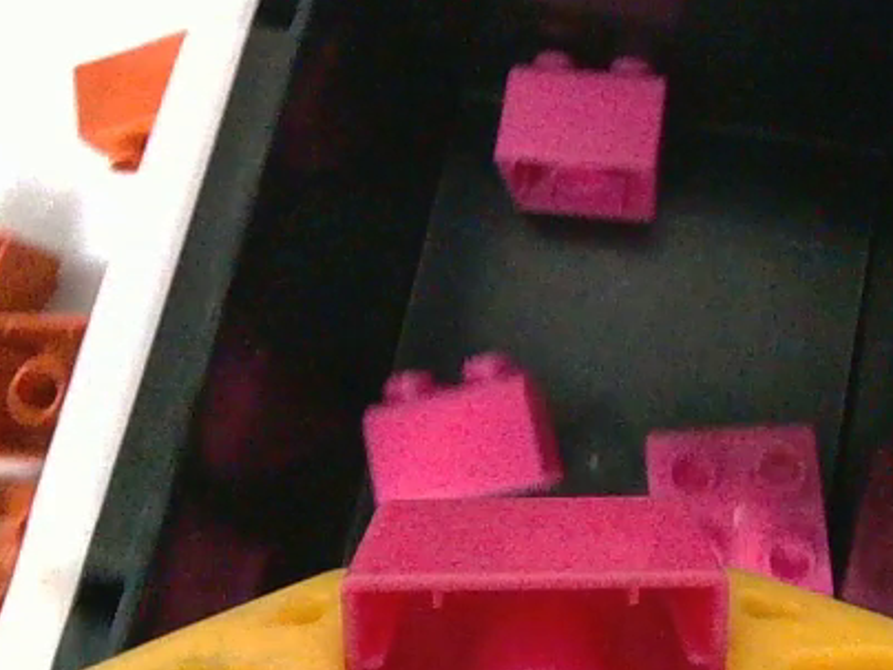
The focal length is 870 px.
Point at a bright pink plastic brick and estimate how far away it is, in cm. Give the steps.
Position in the image: (538, 640)
Edge pixels: (348, 656), (723, 656)
Apparent size = 723 - 348 = 375 px
Real size ≈ 3.1 cm
Distance = focal length * real size / apparent size = 870 * 3.1 / 375 = 7.2 cm
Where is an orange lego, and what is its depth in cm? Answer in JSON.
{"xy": [120, 87], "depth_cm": 18.8}
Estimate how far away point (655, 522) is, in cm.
8.3
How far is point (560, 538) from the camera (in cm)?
7.9
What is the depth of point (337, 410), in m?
0.167
